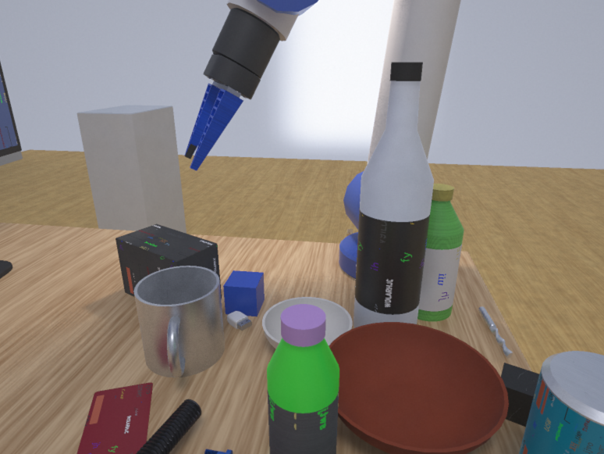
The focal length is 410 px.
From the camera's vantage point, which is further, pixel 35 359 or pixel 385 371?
pixel 35 359

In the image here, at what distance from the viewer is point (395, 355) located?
426 millimetres

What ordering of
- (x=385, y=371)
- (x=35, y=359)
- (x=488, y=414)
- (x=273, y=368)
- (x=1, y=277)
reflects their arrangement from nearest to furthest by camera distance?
(x=273, y=368) < (x=488, y=414) < (x=385, y=371) < (x=35, y=359) < (x=1, y=277)

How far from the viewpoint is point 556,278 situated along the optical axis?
2163 millimetres

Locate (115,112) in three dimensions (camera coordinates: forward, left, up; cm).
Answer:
(203.5, 92.4, 56.9)

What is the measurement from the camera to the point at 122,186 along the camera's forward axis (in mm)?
2120

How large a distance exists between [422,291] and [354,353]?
13.6cm

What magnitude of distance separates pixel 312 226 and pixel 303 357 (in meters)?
2.616

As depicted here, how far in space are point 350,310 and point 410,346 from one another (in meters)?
0.120

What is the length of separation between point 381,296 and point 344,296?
0.406 ft

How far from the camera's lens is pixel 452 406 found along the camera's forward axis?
376mm

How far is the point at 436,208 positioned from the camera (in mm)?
478

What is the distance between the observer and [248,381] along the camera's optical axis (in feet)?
1.359

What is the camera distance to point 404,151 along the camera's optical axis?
40.4 centimetres

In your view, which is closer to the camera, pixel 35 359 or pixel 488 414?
pixel 488 414

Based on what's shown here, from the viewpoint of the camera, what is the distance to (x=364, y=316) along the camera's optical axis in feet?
1.551

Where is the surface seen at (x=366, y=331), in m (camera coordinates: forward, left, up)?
(0.427, -0.067, -0.109)

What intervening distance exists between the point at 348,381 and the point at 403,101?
276 millimetres

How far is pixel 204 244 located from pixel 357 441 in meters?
0.296

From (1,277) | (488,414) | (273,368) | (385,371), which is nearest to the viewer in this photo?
(273,368)

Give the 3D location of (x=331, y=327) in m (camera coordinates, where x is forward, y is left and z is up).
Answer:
(0.483, -0.035, -0.118)

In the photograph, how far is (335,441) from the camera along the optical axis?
298 mm
